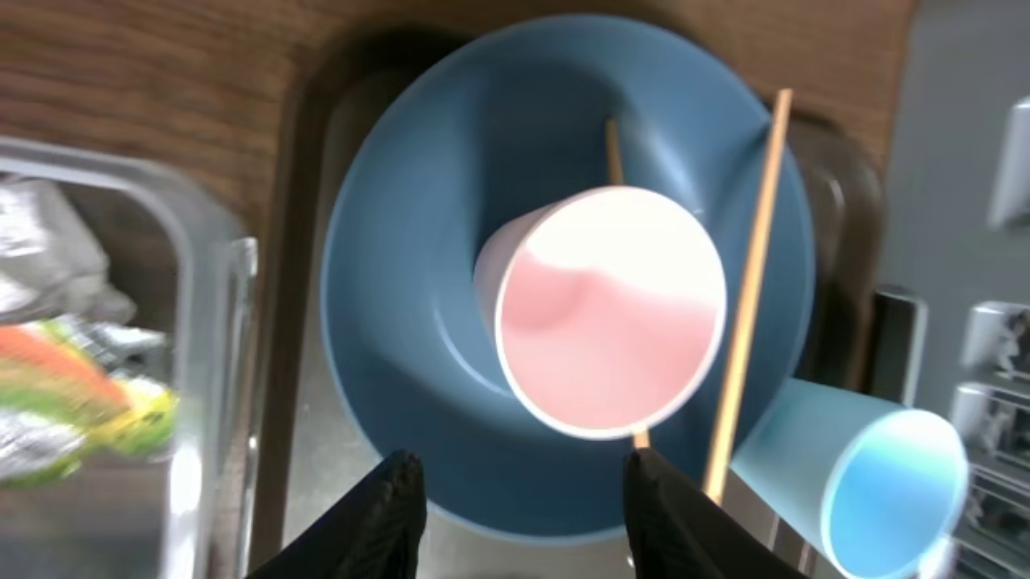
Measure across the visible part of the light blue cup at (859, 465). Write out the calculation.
Actual span ≈ 6.7 cm
Edge pixels: (799, 531), (911, 409)
Apparent span = √((911 - 799)² + (531 - 409)²) = 166 px
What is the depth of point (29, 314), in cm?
14.2
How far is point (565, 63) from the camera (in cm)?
20.1
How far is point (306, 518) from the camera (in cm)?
22.7
